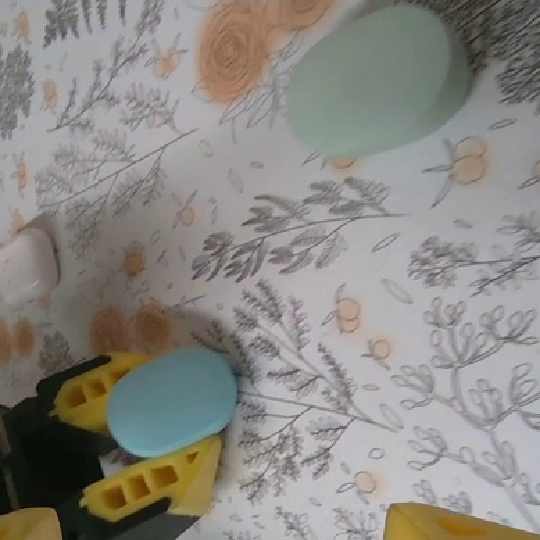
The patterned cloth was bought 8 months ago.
[request] Relative to the gripper, how far over to the left or right is the spot at pixel x=379, y=78? Answer in a sentence.
[reply] I'd say 51 millimeters to the right.
[request] Report the distance the spot at pixel x=379, y=78 lies ahead of the fingertips along the gripper's heading. Tell me briefly.
[reply] 117 millimeters or so.
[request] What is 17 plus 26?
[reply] 17 plus 26 is 43.
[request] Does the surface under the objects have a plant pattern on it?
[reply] Yes, it is printed with leafy branches and orange flowers.
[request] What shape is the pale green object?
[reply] It is a rounded oval.
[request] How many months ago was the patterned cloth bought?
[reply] It was bought 8 months ago.
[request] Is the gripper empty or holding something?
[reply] The gripper is holding a light blue object between its yellow fingers.
